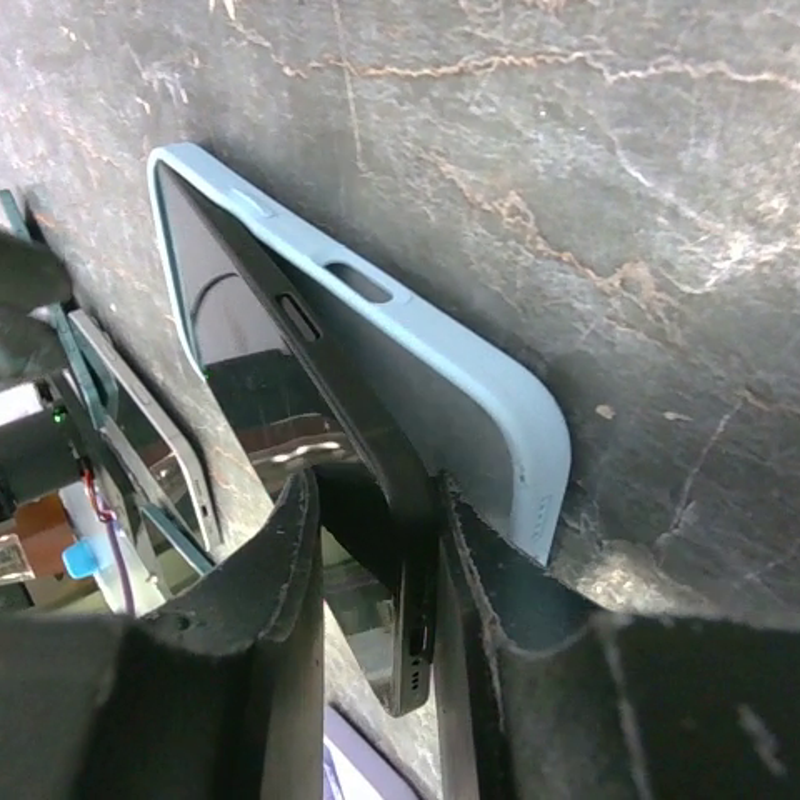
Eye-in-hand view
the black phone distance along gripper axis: 0.8 centimeters
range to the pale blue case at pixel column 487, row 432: 11.8 centimeters
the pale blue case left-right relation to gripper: right
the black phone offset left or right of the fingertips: 1.5 centimeters left
